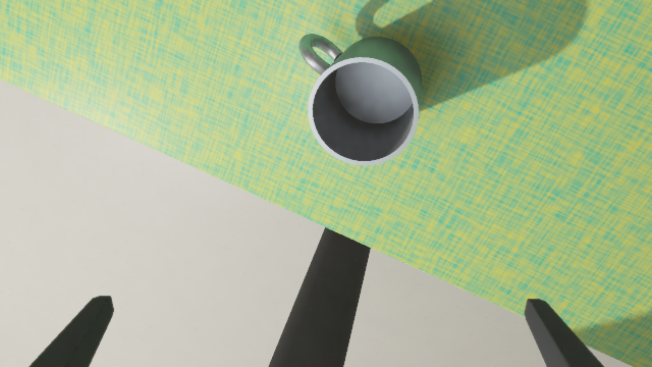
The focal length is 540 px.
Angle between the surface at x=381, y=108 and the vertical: 90°
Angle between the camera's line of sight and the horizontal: 64°
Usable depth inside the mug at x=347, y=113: 92mm
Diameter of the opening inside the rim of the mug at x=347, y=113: 71mm
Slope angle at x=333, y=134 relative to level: 90°
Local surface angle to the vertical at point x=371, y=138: 0°
